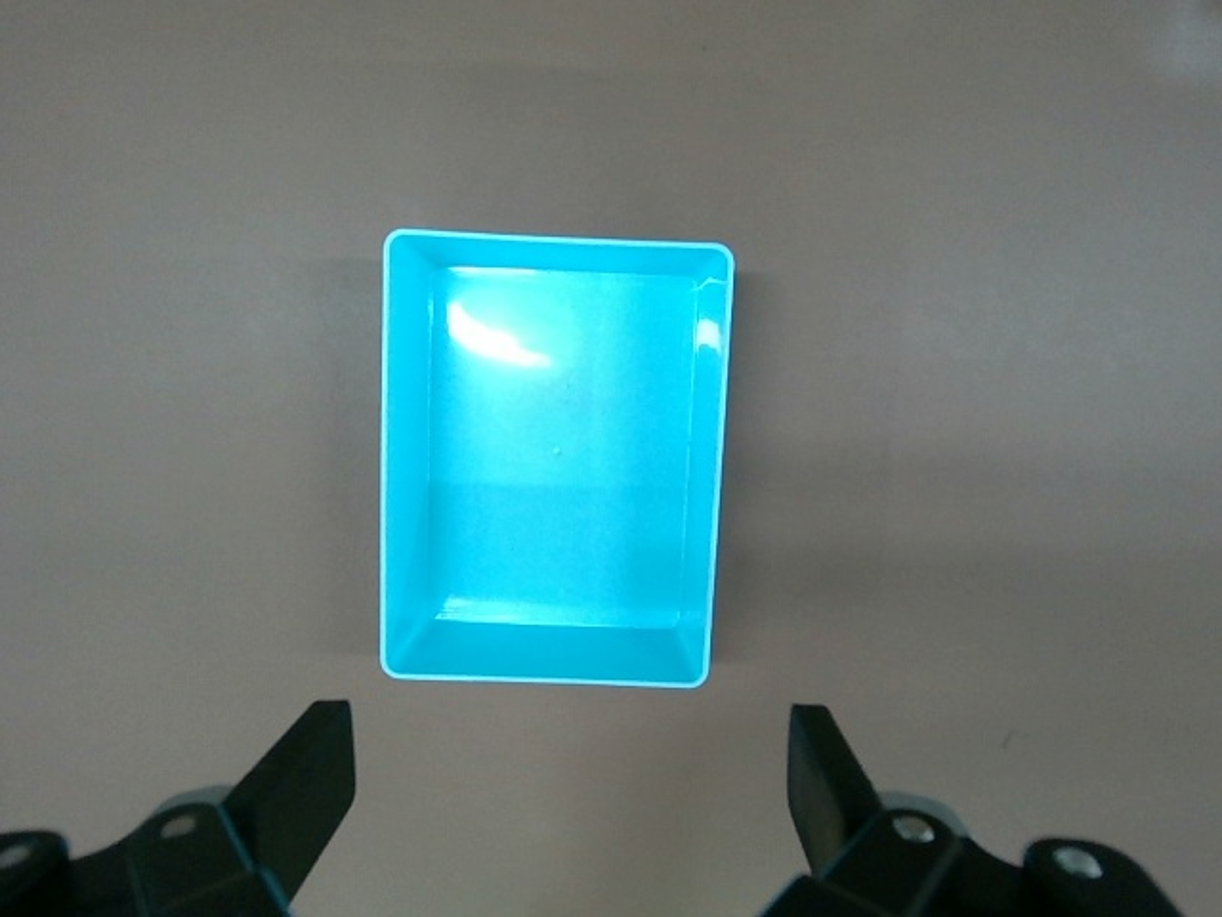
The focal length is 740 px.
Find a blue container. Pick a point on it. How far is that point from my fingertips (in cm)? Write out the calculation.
Where the fingertips would meet: pixel (570, 746), depth ≈ 16.4 cm
Blue container: pixel (554, 367), depth ≈ 61.8 cm
Ahead = object depth - fingertip depth = 61.8 - 16.4 = 45.4 cm
Right of the fingertips ≈ -4.2 cm
Down from the fingertips ≈ -14.5 cm
Total distance = √(ahead² + right² + down²) = √(45.4² + (-4.2)² + (-14.5)²) = 47.8 cm
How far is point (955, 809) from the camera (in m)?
0.678
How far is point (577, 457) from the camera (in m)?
0.628
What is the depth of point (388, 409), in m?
0.527
